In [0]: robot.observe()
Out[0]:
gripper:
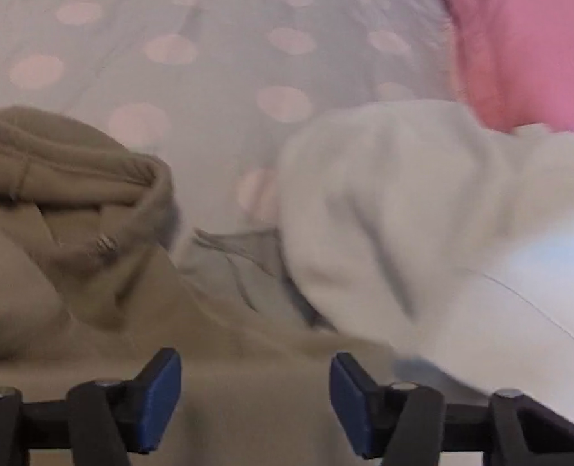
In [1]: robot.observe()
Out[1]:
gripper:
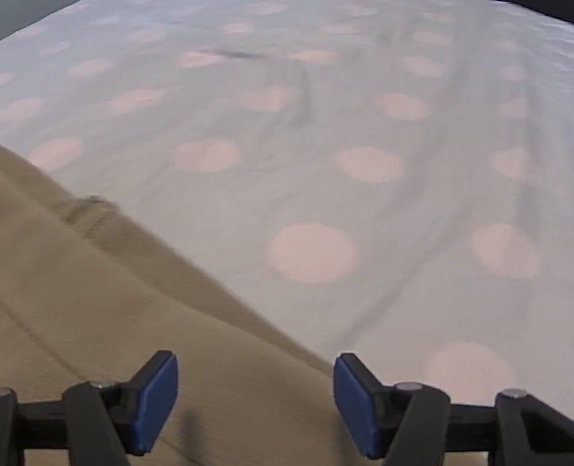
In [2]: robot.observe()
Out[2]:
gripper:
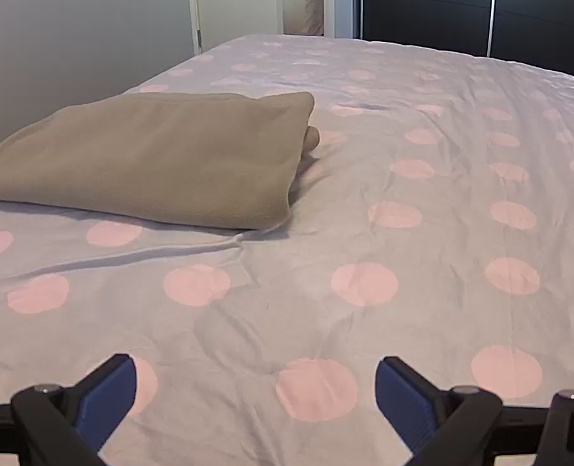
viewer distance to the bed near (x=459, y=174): 742 millimeters
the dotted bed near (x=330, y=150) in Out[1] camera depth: 528 millimeters
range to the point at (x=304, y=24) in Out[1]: 832 millimeters
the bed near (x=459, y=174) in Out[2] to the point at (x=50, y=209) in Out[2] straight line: 626 millimeters
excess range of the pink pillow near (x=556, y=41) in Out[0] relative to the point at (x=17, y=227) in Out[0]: 269 millimeters
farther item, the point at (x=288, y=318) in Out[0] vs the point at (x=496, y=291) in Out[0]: the point at (x=288, y=318) in Out[0]
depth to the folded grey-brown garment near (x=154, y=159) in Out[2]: 620 millimeters
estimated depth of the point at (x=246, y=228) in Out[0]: 503 millimeters
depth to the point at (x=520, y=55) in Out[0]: 679 millimeters
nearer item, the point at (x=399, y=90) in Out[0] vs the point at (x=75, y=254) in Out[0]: the point at (x=75, y=254) in Out[0]
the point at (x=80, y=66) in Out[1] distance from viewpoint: 718 millimeters
